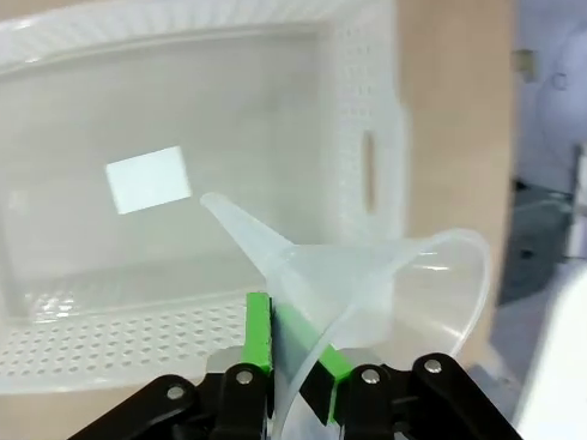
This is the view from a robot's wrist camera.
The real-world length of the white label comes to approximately 0.053 m.
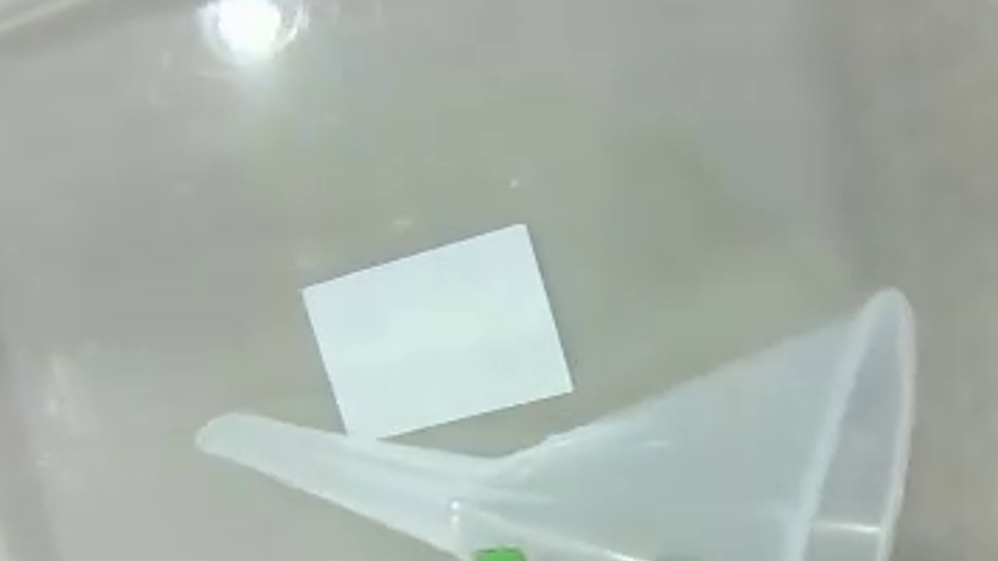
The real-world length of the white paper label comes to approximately 0.051 m.
